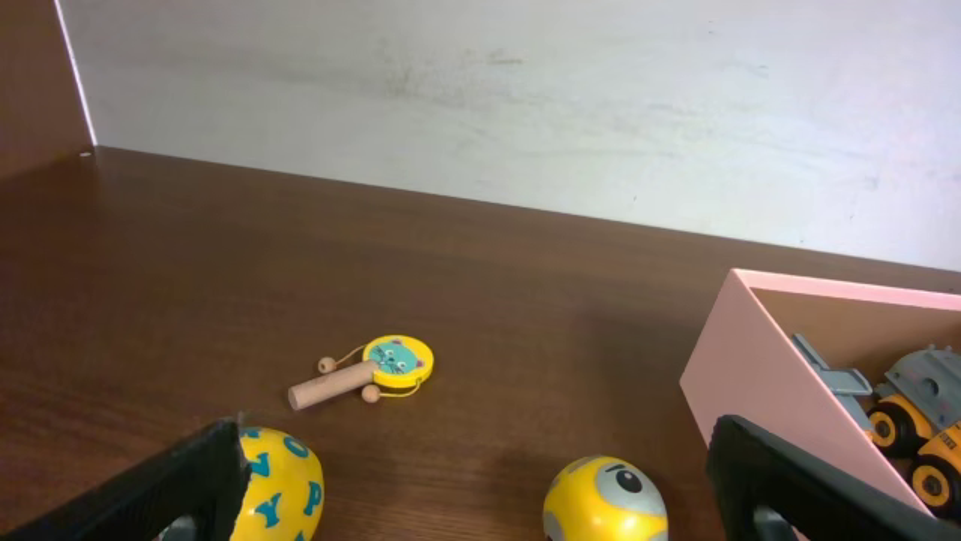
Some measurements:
Poking the wooden handle near <346, 380> so it drifts toward the yellow one-eyed egg near <602, 502>: left or right side, as the camera sees it?
left
From the camera's view, the yellow one-eyed egg near <602, 502> is not on which side of the wooden handle near <346, 380>: left or right?
left
For an observer way out past the yellow one-eyed egg near <602, 502> and the wooden handle near <346, 380>, facing the camera, which would be the background object, the yellow one-eyed egg near <602, 502> or the wooden handle near <346, 380>?
the yellow one-eyed egg
